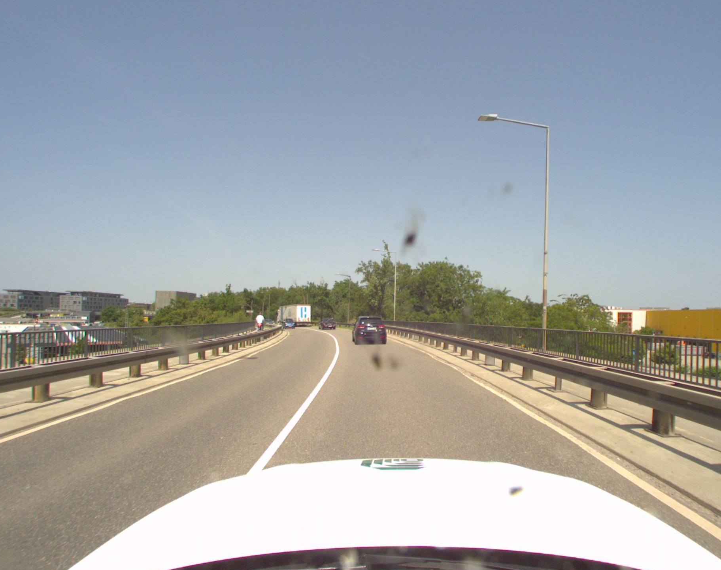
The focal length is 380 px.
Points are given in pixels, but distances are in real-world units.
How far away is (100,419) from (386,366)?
7.28 meters

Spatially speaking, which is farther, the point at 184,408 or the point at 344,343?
the point at 344,343

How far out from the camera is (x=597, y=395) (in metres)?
5.50

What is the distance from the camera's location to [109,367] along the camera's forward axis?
8.20 m

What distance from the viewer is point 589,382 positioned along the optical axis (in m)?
5.27

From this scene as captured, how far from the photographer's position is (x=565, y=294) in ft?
165

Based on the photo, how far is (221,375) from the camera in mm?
10806

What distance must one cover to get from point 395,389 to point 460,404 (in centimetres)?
188

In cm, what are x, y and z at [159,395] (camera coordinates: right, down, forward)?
(-405, 222, 795)

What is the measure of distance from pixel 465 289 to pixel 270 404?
37.8m

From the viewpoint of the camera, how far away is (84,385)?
333 inches

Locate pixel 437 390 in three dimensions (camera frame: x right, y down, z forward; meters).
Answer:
(1.59, 2.11, 7.54)

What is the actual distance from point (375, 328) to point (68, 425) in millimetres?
15569

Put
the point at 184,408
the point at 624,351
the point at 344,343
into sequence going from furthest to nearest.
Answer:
the point at 344,343 → the point at 624,351 → the point at 184,408

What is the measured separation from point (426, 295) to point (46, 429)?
38.4 metres

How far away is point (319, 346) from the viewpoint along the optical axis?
2041cm

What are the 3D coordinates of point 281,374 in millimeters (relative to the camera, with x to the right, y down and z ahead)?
(-2097, 2400, 10376)

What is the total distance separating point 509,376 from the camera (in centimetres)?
863

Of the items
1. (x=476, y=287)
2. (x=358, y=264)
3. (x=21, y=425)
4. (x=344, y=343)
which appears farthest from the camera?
(x=358, y=264)

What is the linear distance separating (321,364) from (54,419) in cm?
731

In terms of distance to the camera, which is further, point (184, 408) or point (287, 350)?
point (287, 350)

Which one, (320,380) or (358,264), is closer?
(320,380)

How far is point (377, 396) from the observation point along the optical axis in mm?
7154
